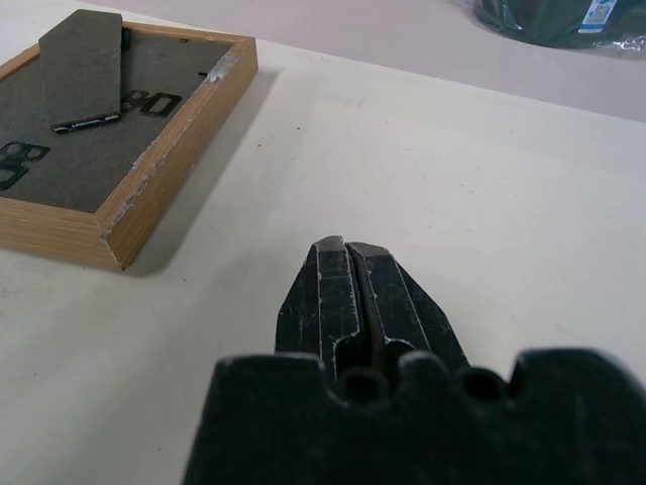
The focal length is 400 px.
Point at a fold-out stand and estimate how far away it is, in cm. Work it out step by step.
Position in the image: (78, 68)
Endpoints: (40, 68), (120, 68)
Size in the image = 120 − 40 = 80 px
Real size ≈ 4.0 cm
Distance = focal length × real size ÷ size in the image = 400 × 4.0 ÷ 80 = 20.0 cm
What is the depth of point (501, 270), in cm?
14.4
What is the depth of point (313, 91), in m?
0.227
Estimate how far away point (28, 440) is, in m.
0.107
